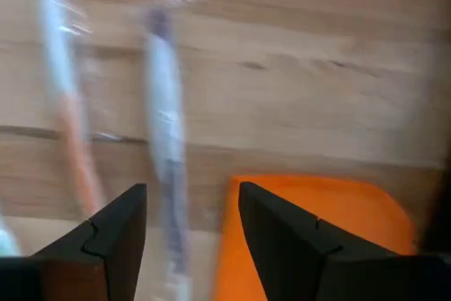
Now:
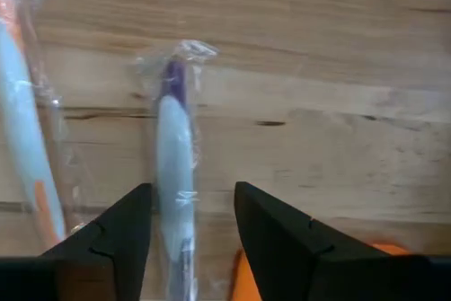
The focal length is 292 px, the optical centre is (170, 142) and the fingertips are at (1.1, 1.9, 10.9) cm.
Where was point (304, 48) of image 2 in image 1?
[277, 1]
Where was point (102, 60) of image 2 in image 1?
[107, 7]
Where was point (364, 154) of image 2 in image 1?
[334, 97]
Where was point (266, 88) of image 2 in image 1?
[247, 35]
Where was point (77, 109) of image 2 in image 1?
[89, 49]
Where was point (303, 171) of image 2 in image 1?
[282, 110]
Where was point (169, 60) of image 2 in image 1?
[162, 9]
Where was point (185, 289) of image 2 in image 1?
[176, 217]
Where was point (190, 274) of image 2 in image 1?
[182, 201]
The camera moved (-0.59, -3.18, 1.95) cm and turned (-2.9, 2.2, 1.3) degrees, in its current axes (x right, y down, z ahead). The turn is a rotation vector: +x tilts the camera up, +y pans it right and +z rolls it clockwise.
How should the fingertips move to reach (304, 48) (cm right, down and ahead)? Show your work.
Same point in image 1: (277, 1)
Lens distortion: small
With the camera's turn undone = (277, 1) rotated by (2.9, -2.2, -1.3) degrees = (264, -18)
Disparity in y = -18 - 48 = -66 px
Pixels from centre = -18 - 142 = -160 px
Depth = (focal length * move down - pixels from centre * move ahead) / disparity = (292 * (-3.18) - (-160) * 1.95) / (-66) = (-928.56 - (-312)) / (-66) = -616.56 / (-66) = 9.3 cm
Right of the camera = (x - centre x) * depth / focal length = (304 - 170) * 9.3 / 292 = 4.3 cm
Down from the camera = (y - centre y) * depth / focal length = (48 - 142) * 9.3 / 292 = -3.0 cm
From the fingertips = (right, down, depth) - fingertips = (4.3, -3.0, 9.3) - (1.1, 1.9, 10.9) = (3.2, -4.9, -1.6) cm
Would closing now pinch that exact spot? no
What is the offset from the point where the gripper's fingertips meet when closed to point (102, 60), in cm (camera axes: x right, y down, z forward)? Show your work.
Same point in image 1: (107, 7)
Lens distortion: small
With the camera's turn undone = (107, 7) rotated by (2.9, -2.2, -1.3) degrees = (90, -11)
Disparity in y = -11 - 60 = -71 px
Pixels from centre = -11 - 142 = -153 px
Depth = (focal length * move down - pixels from centre * move ahead) / disparity = (292 * (-3.18) - (-153) * 1.95) / (-71) = (-928.56 - (-298.35)) / (-71) = -630.21 / (-71) = 8.9 cm
Right of the camera = (x - centre x) * depth / focal length = (102 - 170) * 8.9 / 292 = -2.1 cm
Down from the camera = (y - centre y) * depth / focal length = (60 - 142) * 8.9 / 292 = -2.5 cm
From the fingertips = (right, down, depth) - fingertips = (-2.1, -2.5, 8.9) - (1.1, 1.9, 10.9) = (-3.2, -4.4, -2.0) cm
Would closing now pinch that exact spot? no
